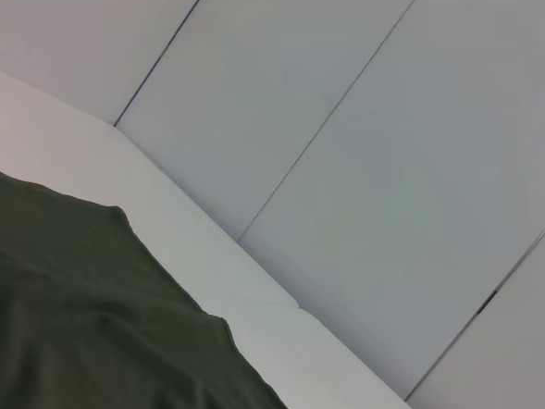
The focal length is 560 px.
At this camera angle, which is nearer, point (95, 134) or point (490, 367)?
point (490, 367)

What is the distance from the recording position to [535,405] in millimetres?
757

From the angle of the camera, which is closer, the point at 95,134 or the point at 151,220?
the point at 151,220

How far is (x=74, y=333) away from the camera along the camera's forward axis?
1.311ft

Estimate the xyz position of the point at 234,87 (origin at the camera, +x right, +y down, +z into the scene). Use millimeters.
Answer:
(-73, -224, 1085)

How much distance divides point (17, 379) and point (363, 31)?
0.83 meters

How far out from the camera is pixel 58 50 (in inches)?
39.83

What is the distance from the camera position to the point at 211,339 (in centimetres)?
53.6

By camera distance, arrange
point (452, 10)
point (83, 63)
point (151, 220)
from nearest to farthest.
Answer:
point (151, 220) < point (452, 10) < point (83, 63)

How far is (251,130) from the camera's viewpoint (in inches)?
41.42

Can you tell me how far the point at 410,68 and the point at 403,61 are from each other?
0.060 feet

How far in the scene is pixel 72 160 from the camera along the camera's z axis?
31.04 inches

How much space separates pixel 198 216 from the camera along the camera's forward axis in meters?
0.97

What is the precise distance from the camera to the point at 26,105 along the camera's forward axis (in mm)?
877

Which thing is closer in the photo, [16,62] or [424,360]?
[424,360]

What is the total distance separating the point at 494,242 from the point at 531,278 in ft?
0.23

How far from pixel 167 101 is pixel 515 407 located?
32.43 inches

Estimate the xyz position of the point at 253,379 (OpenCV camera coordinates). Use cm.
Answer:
(-1.8, 16.2, 51.8)

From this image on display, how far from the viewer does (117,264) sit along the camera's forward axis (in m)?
0.56

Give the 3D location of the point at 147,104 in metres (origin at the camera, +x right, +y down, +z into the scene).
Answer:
(-0.257, -0.207, 1.171)

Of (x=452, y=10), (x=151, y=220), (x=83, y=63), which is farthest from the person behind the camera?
(x=83, y=63)

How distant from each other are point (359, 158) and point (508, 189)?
237 mm

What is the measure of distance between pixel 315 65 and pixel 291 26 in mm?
99
